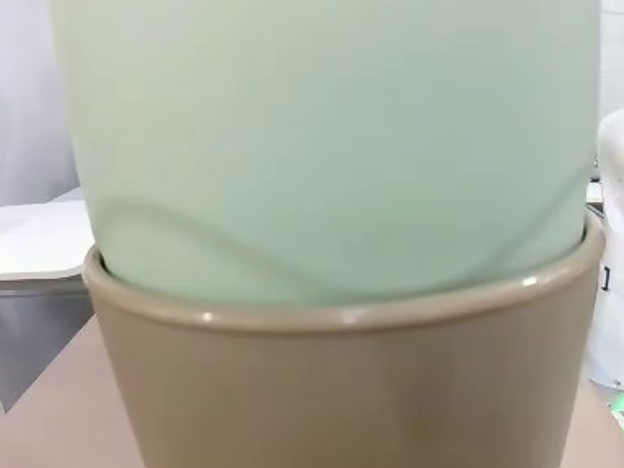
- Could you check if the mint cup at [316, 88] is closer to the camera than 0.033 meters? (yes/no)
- no
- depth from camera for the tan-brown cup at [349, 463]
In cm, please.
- around 6.6 centimeters
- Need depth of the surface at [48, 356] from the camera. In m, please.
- around 2.265 meters
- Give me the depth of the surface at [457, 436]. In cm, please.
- around 6.6 centimeters
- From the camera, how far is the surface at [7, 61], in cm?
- around 199.0 centimeters
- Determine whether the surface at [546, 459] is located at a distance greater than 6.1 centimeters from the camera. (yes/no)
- yes
